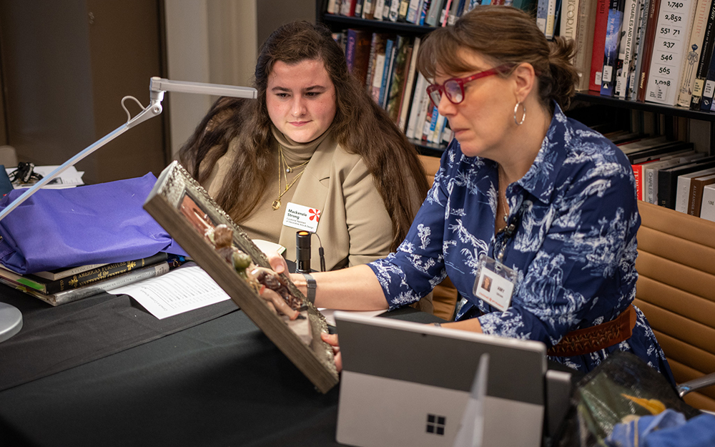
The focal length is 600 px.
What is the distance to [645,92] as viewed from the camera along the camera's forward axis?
6.95 ft

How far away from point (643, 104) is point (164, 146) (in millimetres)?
2811

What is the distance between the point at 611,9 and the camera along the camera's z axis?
2.13 metres

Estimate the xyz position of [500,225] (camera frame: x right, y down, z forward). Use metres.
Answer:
(0.35, 0.01, 1.47)

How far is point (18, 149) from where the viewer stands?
3326mm

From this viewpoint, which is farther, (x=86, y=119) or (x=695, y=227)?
(x=86, y=119)

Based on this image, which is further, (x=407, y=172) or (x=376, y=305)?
(x=407, y=172)

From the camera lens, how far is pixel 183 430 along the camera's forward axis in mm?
1003

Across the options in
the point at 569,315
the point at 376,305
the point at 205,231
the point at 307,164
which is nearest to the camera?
the point at 205,231

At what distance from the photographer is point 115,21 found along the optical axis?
3.31m

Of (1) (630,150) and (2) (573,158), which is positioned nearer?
(2) (573,158)

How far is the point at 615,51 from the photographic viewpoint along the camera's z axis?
2162 millimetres

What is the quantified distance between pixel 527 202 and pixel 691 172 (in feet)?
3.57

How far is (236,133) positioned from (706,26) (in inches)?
65.1

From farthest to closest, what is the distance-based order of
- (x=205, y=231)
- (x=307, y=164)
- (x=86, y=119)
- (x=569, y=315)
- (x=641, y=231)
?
(x=86, y=119), (x=307, y=164), (x=641, y=231), (x=569, y=315), (x=205, y=231)

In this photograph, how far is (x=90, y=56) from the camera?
321 cm

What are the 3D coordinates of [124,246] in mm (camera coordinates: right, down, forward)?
(-604, 59, 1555)

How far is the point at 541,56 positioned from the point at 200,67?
2440 mm

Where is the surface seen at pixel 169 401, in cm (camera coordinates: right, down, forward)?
(-34, 32, 108)

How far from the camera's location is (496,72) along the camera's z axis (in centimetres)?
126

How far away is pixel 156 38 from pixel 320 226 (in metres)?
2.17

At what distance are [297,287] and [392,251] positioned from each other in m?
0.63

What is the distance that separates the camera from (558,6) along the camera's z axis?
2.27 metres
